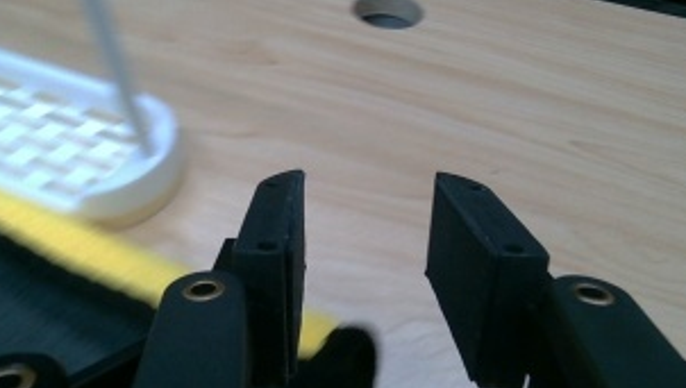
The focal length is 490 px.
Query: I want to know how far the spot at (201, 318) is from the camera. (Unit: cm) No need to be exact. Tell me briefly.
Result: 7 cm or so.
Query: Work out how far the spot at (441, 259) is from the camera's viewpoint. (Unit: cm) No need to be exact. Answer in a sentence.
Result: I'd estimate 10 cm.
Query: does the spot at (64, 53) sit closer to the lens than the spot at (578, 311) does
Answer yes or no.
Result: No
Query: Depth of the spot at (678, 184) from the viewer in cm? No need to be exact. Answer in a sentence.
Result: It's about 25 cm away.
